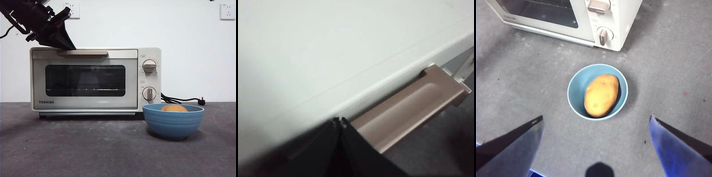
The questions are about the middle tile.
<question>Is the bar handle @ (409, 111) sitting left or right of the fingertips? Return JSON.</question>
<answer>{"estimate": "right"}</answer>
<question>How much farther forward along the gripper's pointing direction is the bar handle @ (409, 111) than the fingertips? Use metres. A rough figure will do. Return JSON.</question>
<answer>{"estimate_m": 0.03}</answer>
